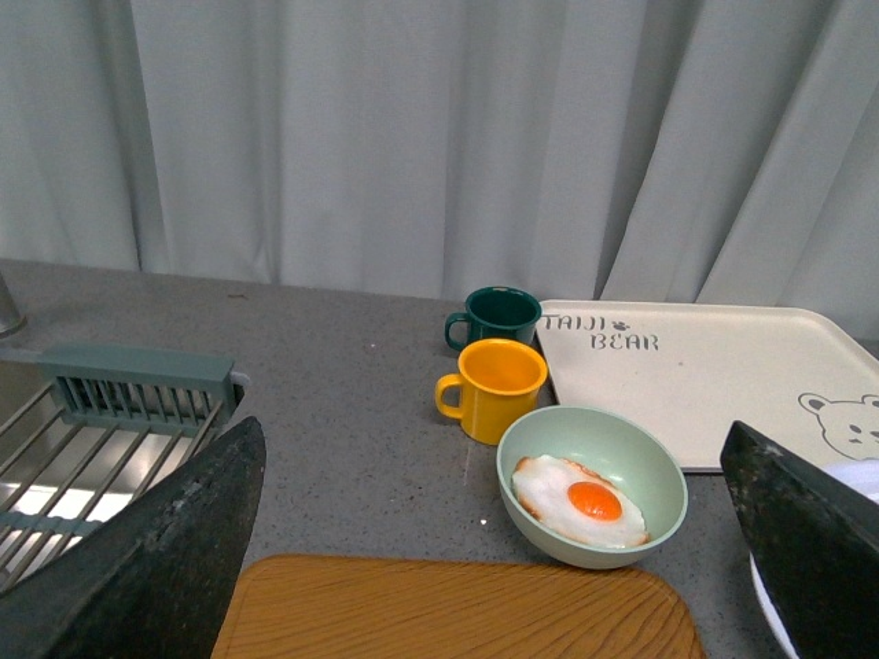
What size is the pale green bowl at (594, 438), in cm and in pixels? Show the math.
Physical size ≈ 13.4 cm
Edge pixels: (521, 418), (653, 550)
Apparent size = √((653 - 521)² + (550 - 418)²) = 187 px
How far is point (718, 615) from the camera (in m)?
0.36
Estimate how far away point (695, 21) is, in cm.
50.4
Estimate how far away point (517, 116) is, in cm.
56.8
